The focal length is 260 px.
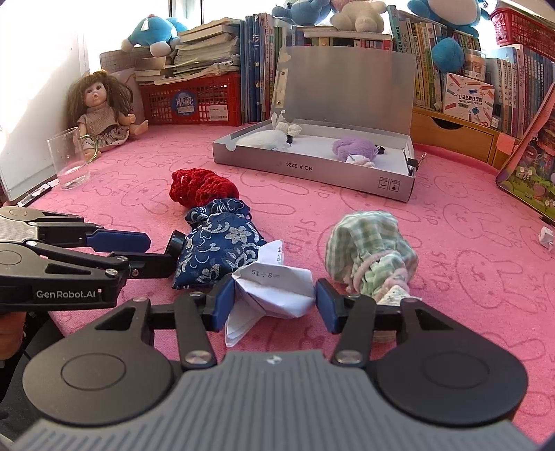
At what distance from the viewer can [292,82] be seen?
529 mm

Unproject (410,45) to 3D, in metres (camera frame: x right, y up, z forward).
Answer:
(0.311, 0.403, 0.432)

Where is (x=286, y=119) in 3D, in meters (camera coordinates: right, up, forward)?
(0.027, 0.227, 0.550)

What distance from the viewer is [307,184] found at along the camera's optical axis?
1.093 feet

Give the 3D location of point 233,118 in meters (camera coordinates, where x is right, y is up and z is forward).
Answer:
(-0.103, 0.261, 0.618)

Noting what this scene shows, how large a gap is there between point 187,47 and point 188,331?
735mm

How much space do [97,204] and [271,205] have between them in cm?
25.2

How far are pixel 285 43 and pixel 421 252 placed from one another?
0.55 meters

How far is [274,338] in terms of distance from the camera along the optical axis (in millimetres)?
155

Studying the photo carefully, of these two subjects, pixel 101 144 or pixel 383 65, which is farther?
pixel 101 144

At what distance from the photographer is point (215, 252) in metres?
0.18

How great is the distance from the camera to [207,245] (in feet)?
0.60

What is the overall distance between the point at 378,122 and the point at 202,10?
0.81 metres

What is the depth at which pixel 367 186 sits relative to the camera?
30.7 centimetres

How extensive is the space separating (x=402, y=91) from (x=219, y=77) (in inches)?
17.23

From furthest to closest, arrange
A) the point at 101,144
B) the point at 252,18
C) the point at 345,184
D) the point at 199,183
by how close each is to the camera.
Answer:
the point at 101,144
the point at 252,18
the point at 345,184
the point at 199,183

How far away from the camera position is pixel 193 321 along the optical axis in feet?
0.25

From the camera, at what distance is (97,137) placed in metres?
0.52

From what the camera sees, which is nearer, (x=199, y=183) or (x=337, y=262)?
(x=337, y=262)

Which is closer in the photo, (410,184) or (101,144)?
(410,184)

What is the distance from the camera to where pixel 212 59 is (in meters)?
0.53

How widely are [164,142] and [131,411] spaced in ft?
1.94

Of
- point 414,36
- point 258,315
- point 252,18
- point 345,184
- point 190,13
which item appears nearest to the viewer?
point 258,315
